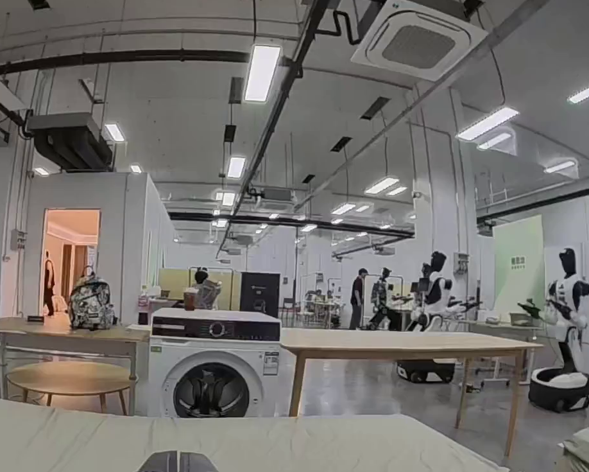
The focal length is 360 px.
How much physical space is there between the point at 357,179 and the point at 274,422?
835.5cm

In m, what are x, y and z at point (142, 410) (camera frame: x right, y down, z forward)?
(-0.668, 0.798, 1.430)

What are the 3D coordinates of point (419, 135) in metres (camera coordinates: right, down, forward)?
(2.645, -2.065, 7.283)

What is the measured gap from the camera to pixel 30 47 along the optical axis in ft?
15.648

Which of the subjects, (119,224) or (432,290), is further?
(119,224)

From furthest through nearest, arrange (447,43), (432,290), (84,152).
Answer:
(84,152) > (432,290) > (447,43)

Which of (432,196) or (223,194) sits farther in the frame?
(223,194)

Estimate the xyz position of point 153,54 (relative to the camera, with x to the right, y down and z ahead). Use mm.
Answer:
(-1523, -2259, 3909)

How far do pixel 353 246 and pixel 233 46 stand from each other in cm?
494.3

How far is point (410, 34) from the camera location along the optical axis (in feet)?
10.129

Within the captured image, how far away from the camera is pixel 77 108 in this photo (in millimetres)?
7269

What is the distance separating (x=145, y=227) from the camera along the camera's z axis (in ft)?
20.713

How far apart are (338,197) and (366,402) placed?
6181mm

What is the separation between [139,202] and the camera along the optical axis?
248.92 inches

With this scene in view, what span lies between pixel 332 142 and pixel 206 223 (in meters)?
3.974

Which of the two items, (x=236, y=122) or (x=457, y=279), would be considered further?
(x=236, y=122)

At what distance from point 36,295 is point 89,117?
3403 mm

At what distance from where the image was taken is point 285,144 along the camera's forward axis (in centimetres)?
946.7

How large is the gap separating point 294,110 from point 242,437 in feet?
27.503

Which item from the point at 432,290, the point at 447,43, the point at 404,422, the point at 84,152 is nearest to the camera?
the point at 404,422

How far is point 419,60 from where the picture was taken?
3466mm

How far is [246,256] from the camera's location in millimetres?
8457

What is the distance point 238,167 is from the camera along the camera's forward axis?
7.694 m
